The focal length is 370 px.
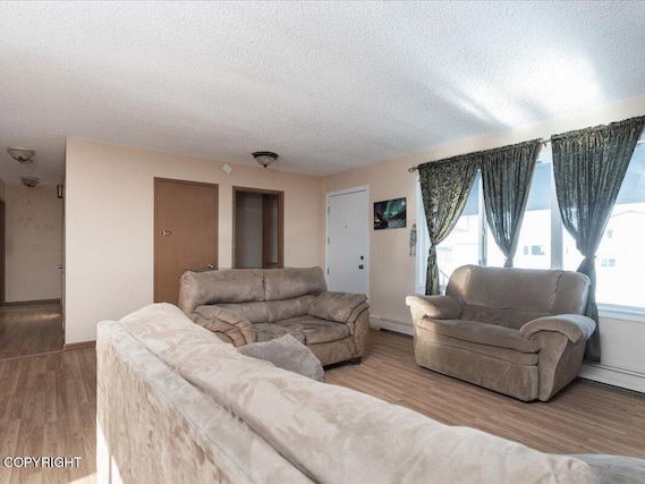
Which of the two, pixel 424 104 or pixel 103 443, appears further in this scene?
pixel 424 104

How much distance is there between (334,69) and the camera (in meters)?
2.75

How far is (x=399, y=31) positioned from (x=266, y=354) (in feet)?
6.65

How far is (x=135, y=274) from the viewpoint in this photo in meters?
4.79

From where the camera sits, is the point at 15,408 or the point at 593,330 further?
the point at 593,330

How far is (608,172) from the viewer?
332cm

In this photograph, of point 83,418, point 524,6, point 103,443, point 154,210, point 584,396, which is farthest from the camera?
point 154,210

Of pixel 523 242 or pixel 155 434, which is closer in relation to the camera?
pixel 155 434

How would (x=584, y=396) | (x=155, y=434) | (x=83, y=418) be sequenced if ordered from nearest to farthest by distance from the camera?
(x=155, y=434) → (x=83, y=418) → (x=584, y=396)

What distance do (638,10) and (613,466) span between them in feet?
8.45

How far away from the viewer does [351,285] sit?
6.09 m

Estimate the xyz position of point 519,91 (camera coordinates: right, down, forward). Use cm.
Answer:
(166, -127, 314)

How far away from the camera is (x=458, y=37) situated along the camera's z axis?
7.68ft

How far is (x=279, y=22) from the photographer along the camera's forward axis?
2.18m

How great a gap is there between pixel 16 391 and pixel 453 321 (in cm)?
388

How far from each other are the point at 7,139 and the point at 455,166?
17.7ft

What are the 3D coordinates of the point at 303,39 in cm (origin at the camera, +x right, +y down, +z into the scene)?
(-12, -129, 235)

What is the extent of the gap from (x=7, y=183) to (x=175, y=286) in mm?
5166

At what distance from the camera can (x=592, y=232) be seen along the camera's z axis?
11.2ft

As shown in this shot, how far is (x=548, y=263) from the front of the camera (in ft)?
12.7

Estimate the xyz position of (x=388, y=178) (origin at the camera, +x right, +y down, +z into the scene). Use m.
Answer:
(0.97, -0.94, 5.50)

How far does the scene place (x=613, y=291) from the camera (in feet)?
11.3

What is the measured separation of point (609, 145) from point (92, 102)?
464 centimetres
